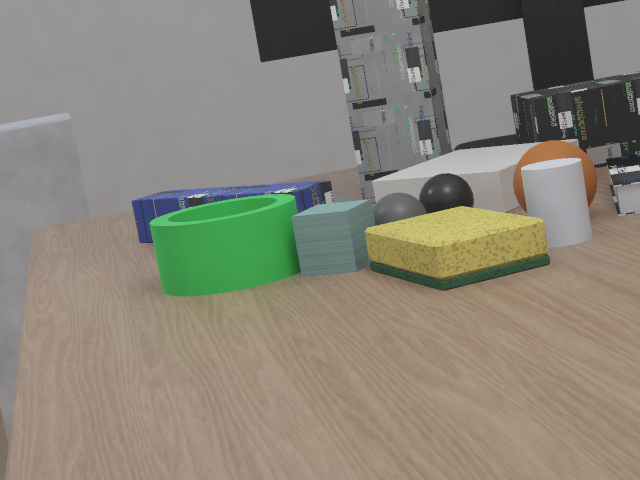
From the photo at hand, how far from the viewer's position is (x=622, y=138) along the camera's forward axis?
1278mm

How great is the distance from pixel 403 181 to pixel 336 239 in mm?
187

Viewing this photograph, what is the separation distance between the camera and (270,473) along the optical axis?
60.4 centimetres

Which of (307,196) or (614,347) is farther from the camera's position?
(307,196)

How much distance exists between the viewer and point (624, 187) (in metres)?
1.04

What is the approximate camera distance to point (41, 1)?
13.132 ft

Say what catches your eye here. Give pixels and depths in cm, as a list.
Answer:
- cube (333, 237): 100.2 cm
- sponge (457, 247): 89.2 cm

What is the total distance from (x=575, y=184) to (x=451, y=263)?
12.0 centimetres

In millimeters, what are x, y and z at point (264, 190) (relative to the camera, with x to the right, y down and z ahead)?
(-44, -39, 1206)

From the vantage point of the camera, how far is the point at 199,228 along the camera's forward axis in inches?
39.49

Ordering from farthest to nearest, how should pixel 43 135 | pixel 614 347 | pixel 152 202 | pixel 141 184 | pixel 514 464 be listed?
1. pixel 141 184
2. pixel 43 135
3. pixel 152 202
4. pixel 614 347
5. pixel 514 464

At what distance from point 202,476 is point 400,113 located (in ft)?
2.31

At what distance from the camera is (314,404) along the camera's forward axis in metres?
0.69

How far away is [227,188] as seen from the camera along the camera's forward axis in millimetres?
1264

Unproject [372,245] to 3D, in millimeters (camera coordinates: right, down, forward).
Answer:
(34, 4, 981)

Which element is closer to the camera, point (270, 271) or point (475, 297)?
point (475, 297)

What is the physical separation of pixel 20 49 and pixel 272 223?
3.10 m

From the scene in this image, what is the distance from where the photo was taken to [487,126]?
464.3cm
